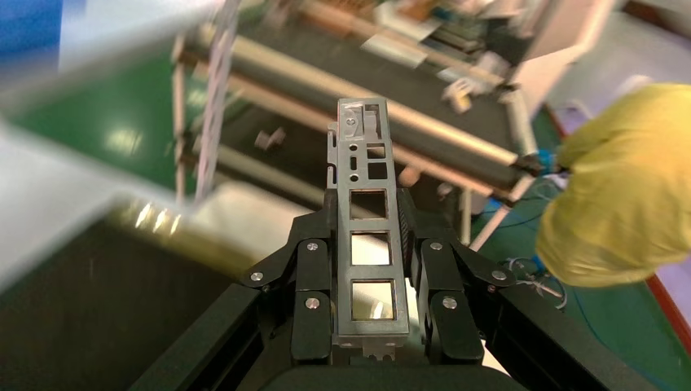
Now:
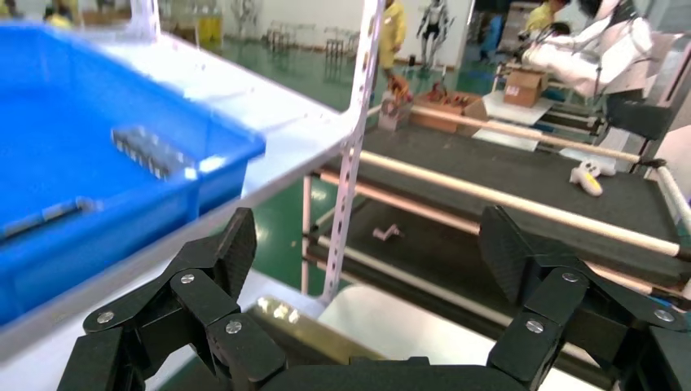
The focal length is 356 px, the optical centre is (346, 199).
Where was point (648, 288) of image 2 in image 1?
[489, 191]
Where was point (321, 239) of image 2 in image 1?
[196, 142]
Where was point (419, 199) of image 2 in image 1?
[304, 103]
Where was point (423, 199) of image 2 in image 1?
[308, 104]
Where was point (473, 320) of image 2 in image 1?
hidden
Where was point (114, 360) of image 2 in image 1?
on the gripper
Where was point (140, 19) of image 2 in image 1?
out of view
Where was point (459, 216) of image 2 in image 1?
hidden
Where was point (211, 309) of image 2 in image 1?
on the gripper
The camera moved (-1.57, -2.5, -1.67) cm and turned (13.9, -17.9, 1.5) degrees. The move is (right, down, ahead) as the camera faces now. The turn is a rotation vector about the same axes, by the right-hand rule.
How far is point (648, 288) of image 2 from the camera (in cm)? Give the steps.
Match in image 1: (489, 191)
Lens distortion: small
Without the rotation = (489, 191) rotated by (-13.9, 17.9, -1.5) degrees = (650, 281)
Parallax in y = 281 − 288 = -7 px, too small to triangulate
Depth by eye ≈ 87.9 cm
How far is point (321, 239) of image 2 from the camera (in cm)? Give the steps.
Match in image 1: (196, 142)
Lens distortion: small
Without the rotation = (196, 142) rotated by (-13.9, 17.9, -1.5) degrees = (316, 233)
Parallax in y = 233 − 239 = -6 px, too small to triangulate
Depth by eye ≈ 163.5 cm
